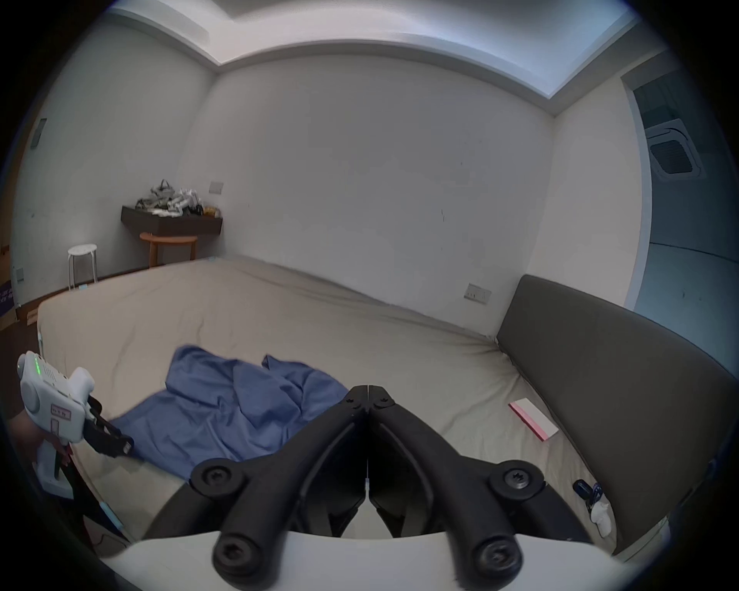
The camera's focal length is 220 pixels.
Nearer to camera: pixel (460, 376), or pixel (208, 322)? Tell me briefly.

That's pixel (208, 322).

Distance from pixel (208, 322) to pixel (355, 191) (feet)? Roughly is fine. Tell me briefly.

Straight line: 4ft.

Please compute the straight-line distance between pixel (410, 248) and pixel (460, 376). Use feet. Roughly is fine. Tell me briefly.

Around 3ft, point to point.

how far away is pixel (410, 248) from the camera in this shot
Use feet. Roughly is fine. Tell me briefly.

4ft or so.

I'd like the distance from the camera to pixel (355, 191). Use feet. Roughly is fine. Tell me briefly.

4ft.

